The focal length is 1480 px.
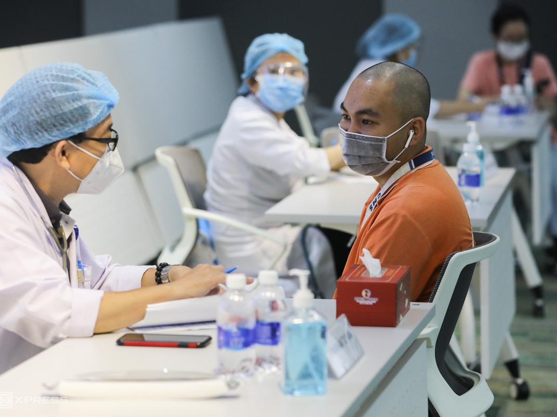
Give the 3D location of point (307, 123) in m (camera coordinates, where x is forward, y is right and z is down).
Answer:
(10.02, 0.19, -0.58)

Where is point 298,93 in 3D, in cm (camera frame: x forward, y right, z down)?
(716, 10, -56)

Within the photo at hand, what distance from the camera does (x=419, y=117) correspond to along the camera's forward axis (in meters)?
4.06

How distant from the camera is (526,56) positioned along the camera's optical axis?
35.3 feet

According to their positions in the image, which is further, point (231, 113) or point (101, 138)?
point (231, 113)

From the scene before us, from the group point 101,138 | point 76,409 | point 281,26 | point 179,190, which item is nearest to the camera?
point 76,409

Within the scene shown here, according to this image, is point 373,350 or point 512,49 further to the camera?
point 512,49

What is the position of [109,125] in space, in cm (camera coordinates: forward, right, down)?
(374, -43, -21)

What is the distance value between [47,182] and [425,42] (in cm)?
1024

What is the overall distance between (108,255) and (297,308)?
67.4 inches

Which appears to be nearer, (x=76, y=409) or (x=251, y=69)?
(x=76, y=409)

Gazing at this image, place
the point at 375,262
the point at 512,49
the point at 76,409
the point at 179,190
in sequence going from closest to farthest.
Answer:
1. the point at 76,409
2. the point at 375,262
3. the point at 179,190
4. the point at 512,49

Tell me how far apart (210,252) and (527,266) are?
5.80 ft

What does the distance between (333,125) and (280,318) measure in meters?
6.89

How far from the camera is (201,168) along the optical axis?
7070mm

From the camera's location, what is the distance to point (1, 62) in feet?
22.0

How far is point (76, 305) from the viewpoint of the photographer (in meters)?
3.14

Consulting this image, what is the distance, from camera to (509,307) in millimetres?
6418

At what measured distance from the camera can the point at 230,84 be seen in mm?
13492

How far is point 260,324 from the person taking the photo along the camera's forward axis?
2.73 meters

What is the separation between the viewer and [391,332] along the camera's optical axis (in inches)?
119

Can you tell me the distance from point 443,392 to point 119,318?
0.89m

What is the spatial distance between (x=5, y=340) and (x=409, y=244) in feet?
3.26
